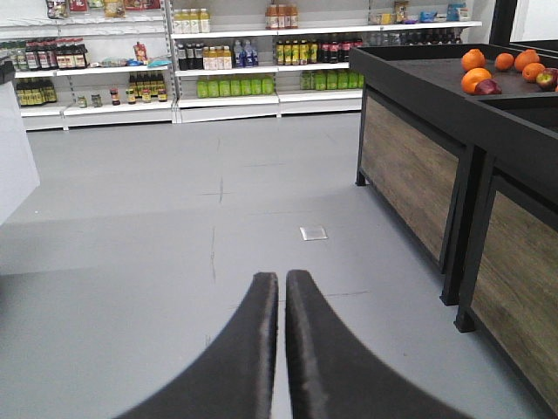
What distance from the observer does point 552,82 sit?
1.279 meters

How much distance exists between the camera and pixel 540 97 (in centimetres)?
117.8

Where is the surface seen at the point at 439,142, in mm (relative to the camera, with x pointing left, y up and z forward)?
(-557, 183, 1495)

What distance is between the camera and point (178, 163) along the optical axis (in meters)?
2.987

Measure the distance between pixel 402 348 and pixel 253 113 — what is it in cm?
294.5

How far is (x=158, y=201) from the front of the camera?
2445mm

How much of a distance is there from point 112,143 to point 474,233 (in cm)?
291.4

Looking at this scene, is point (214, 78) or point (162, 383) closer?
point (162, 383)

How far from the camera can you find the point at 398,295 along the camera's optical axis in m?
1.619

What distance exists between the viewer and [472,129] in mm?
1178

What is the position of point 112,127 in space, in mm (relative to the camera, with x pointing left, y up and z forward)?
(1476, 616, 3888)

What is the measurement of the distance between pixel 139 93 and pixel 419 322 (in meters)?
3.268

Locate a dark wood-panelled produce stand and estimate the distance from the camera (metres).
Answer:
(435, 175), 1.565 metres

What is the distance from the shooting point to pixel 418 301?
158.4 centimetres

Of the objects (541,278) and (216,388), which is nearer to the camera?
(216,388)

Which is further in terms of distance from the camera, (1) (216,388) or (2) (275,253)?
(2) (275,253)

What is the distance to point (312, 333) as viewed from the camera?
8.5cm

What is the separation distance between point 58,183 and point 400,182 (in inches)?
81.79
